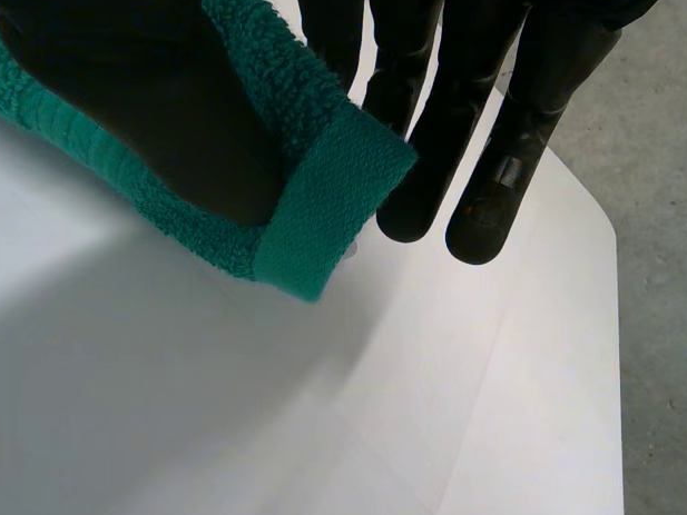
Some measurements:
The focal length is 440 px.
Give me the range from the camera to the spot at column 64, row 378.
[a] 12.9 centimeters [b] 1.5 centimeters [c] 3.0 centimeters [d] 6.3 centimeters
[a]
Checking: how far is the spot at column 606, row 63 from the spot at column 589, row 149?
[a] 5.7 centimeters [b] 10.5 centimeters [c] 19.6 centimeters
[b]
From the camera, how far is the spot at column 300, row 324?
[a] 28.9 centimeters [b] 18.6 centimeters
[b]
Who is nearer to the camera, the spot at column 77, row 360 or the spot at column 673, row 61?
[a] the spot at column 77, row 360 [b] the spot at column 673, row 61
[a]
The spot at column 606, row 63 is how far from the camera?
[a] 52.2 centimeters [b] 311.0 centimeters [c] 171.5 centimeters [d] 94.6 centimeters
[a]
